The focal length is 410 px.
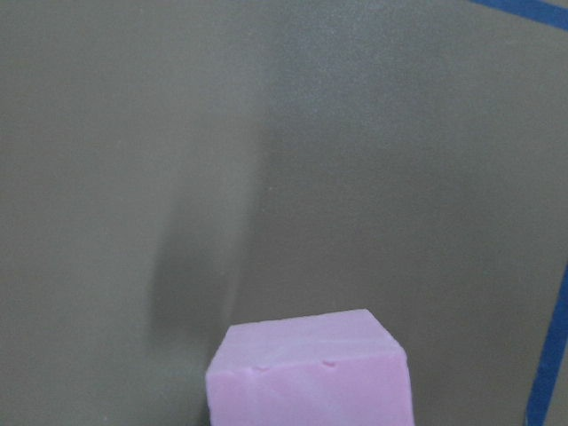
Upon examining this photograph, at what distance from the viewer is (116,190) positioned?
0.19 meters

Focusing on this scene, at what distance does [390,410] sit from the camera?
0.12 meters

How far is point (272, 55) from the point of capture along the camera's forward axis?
0.19 m

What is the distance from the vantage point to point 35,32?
0.618 ft

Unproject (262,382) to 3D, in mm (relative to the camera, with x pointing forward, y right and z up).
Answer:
(125, -7, -52)

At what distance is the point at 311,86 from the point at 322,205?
55 mm

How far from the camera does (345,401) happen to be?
124mm

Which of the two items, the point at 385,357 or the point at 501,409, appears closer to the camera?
the point at 385,357

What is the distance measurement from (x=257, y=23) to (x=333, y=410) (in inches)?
6.44

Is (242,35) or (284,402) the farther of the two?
(242,35)

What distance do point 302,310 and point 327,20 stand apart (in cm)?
13.4

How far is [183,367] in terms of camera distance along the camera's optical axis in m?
0.19

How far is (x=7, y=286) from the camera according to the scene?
0.19m

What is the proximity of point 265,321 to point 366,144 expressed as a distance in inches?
3.68

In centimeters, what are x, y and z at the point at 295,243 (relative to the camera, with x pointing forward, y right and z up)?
(18.8, 0.5, -1.5)

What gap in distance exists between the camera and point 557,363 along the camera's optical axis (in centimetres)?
18.8

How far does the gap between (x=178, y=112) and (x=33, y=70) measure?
0.230 ft

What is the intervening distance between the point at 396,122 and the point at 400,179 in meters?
0.03

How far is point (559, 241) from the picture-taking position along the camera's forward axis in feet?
0.62

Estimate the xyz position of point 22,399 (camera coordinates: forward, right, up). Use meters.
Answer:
(0.185, -0.119, -0.086)

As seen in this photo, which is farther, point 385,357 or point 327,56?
point 327,56
